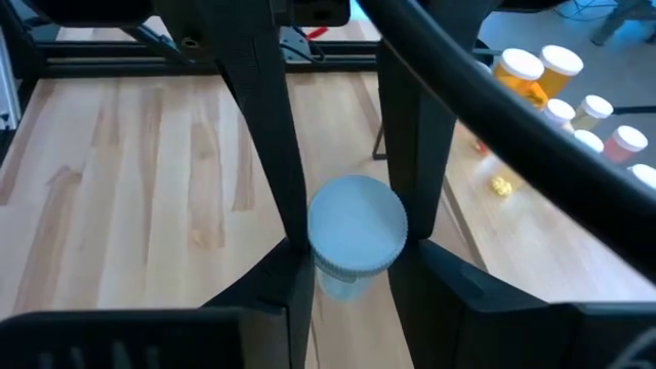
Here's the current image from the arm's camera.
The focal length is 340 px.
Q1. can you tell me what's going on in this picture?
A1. a black gripper holds a container with a pale ridged lid over a wooden table, with a group of white-capped bottles off to the right.

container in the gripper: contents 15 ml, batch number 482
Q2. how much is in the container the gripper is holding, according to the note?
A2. 15 ml

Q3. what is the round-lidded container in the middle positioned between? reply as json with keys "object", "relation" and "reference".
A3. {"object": "round-lidded container", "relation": "between", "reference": "black gripper fingers"}

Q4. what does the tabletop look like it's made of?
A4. it looks like it's made of light wood.

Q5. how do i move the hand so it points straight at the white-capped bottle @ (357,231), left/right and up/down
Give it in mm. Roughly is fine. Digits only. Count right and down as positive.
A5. [-3, -15]

